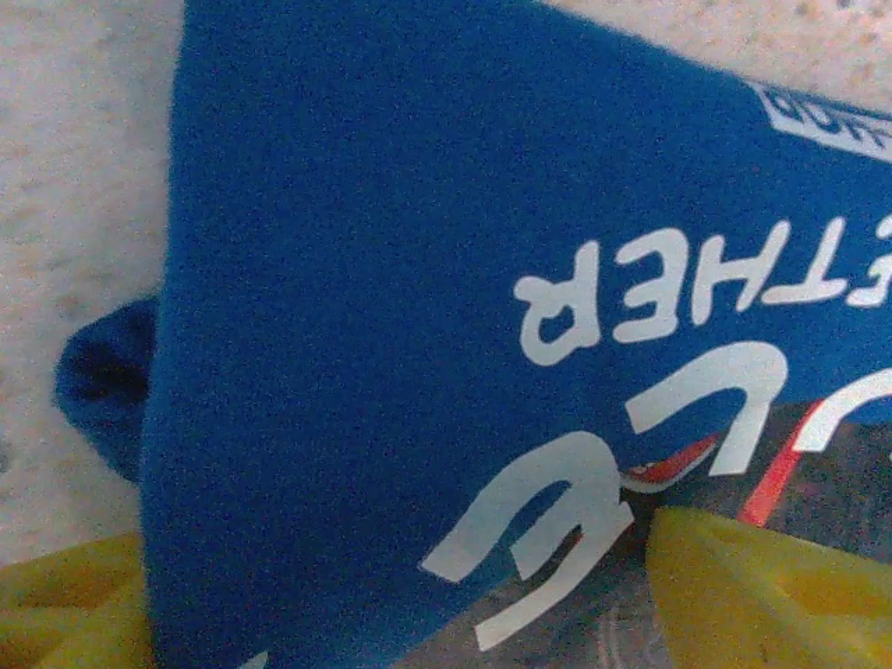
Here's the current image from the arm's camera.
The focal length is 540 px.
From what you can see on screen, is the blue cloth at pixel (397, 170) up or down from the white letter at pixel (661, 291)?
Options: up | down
up
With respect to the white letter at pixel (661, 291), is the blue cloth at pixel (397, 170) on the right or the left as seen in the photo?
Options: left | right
left
